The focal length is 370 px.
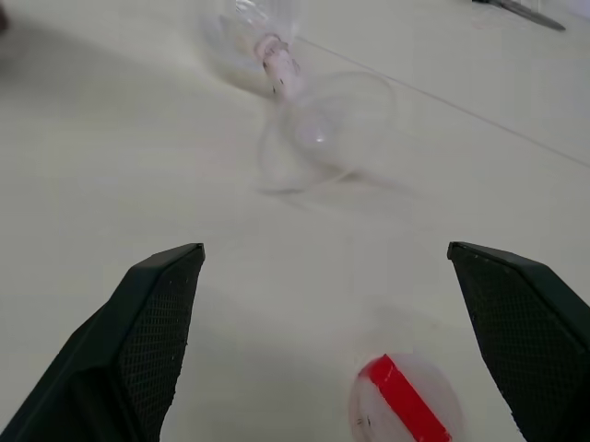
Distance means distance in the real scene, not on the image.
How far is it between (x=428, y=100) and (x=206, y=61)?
0.595 ft

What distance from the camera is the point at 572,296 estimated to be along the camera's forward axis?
0.07 m

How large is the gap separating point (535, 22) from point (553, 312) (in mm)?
626

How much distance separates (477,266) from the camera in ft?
0.29

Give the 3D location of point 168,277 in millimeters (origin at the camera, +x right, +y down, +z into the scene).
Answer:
(-26, 12, 76)

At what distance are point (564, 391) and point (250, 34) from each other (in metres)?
0.23

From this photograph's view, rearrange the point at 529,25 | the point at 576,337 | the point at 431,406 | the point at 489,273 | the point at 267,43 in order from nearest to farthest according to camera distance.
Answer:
the point at 576,337 < the point at 489,273 < the point at 431,406 < the point at 267,43 < the point at 529,25

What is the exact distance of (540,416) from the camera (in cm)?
6.5

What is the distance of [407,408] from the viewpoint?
5.49 inches

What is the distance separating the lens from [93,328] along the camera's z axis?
0.06 meters

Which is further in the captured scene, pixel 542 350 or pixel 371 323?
pixel 371 323

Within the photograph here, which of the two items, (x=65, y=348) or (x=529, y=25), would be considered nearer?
(x=65, y=348)

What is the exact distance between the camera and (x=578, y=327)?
60 millimetres

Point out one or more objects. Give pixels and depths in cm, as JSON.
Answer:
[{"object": "small round cap", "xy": [406, 405], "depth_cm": 14.0}]

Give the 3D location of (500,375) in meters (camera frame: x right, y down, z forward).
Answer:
(0.045, 0.034, 0.078)

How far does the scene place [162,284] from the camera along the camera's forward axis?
7.3 cm

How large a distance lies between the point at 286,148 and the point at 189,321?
149 mm

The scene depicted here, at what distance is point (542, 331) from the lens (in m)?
0.07
